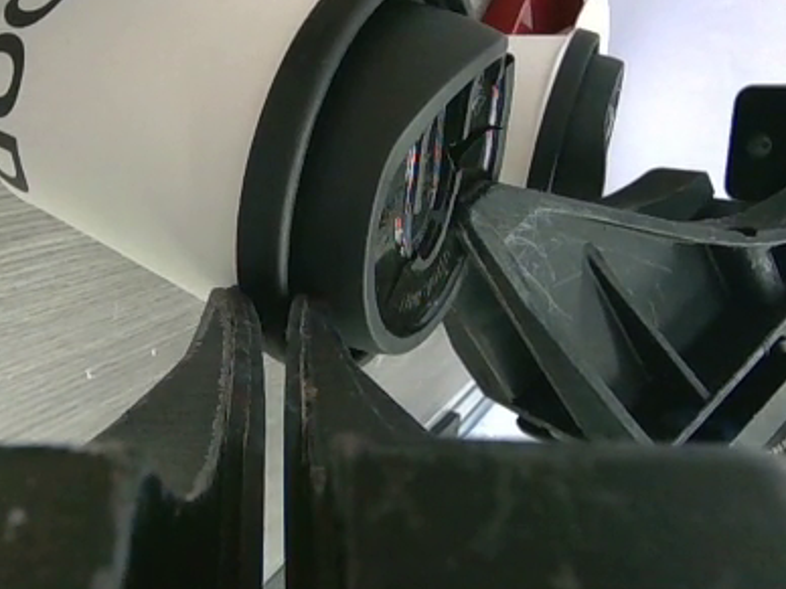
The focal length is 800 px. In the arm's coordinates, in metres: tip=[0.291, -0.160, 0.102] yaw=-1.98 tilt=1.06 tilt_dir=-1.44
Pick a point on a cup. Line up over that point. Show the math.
Cup: at (142, 130)
Where the gripper would land: (174, 281)
Error right in the picture ~ 0.004 m
Error up in the picture ~ 0.029 m
Picture right, in the arm's axes = (cos(yaw), sin(yaw)) = (cos(-1.98), sin(-1.98)) = (-0.398, -0.917)
Picture up, in the arm's axes = (-sin(yaw), cos(yaw)) = (0.917, -0.398)
Move = error right * picture right + error up * picture up = 0.004 * (-0.398, -0.917) + 0.029 * (0.917, -0.398) = (0.025, -0.015) m
Goal = tip + move = (0.291, -0.160) + (0.025, -0.015) = (0.316, -0.175) m
Distance to move = sqrt(0.025**2 + (-0.015)**2) = 0.029 m
Lined up before moving (within 0.02 m)? 0.029 >= 0.02, so no
